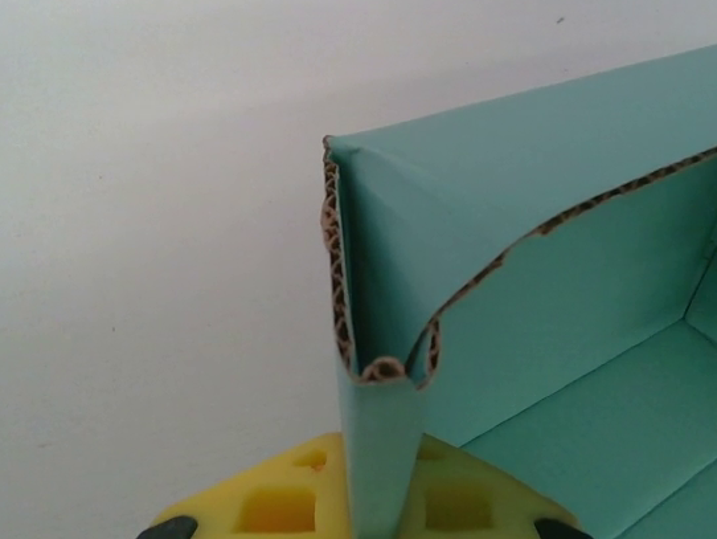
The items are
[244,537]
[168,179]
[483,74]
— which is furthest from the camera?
[483,74]

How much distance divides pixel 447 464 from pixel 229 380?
107 millimetres

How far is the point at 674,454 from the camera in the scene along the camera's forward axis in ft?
0.52

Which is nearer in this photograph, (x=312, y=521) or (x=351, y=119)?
(x=312, y=521)

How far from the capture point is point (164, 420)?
0.16 metres

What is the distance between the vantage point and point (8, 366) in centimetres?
16.5

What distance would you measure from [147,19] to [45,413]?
0.16 meters

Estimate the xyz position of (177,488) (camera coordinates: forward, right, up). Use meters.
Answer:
(0.157, -0.055, -0.066)

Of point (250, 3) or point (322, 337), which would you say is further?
point (250, 3)

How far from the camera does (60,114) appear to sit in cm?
19.8

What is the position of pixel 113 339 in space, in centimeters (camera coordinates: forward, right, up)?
(17.1, -8.1, -2.3)

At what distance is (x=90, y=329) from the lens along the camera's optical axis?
171 mm

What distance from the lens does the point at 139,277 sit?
17.9cm

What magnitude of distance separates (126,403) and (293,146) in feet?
0.36

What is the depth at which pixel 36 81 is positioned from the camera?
202mm

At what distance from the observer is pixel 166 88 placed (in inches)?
8.11

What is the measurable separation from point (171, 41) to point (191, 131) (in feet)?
0.15
